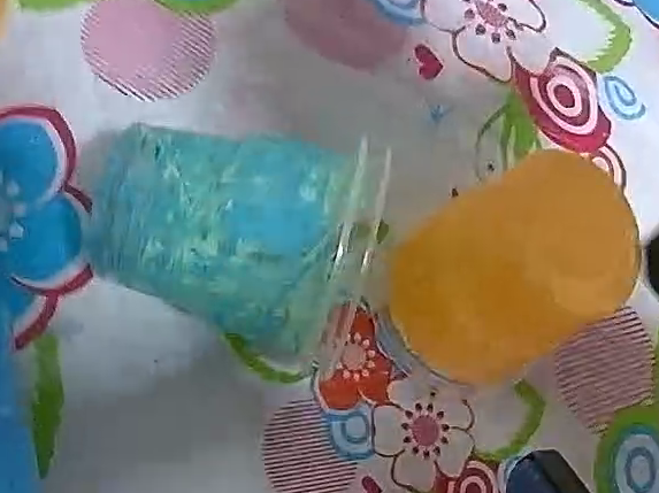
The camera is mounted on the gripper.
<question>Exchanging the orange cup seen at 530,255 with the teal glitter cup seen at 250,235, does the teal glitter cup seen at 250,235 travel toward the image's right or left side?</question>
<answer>right</answer>
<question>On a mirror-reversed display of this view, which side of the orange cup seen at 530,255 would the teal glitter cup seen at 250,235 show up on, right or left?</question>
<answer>right</answer>
